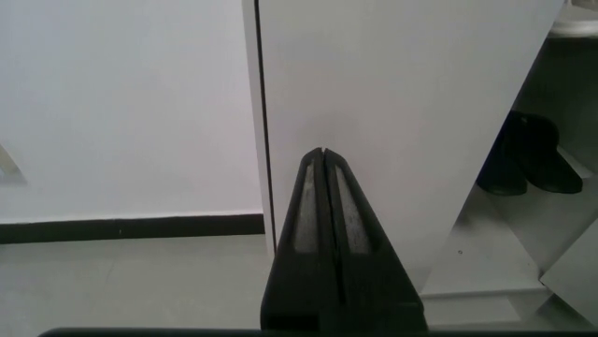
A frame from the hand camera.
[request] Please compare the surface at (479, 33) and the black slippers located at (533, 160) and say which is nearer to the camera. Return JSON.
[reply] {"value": "surface at (479, 33)"}
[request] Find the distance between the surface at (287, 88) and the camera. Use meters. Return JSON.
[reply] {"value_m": 0.249}
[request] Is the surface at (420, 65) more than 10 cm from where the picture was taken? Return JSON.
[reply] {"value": true}
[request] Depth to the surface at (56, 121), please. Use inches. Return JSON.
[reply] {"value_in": 21.6}
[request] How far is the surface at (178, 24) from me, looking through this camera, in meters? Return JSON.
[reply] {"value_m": 0.457}
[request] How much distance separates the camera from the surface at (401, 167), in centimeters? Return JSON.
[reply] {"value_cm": 31.7}
